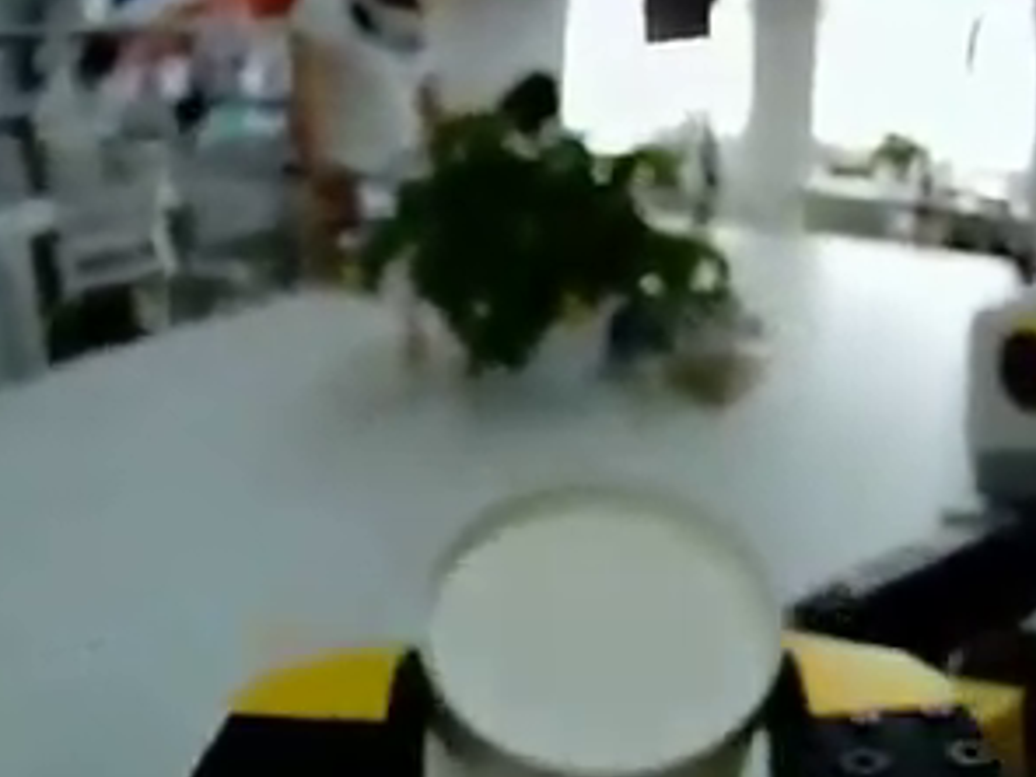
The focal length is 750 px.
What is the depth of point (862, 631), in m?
0.195
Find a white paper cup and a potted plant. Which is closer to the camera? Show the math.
White paper cup: pixel (607, 628), depth ≈ 9.7 cm
Potted plant: pixel (519, 239), depth ≈ 71.2 cm
Comparison: 9.7 < 71.2
Closer to the camera: white paper cup
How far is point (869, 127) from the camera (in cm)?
484.4
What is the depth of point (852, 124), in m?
4.901
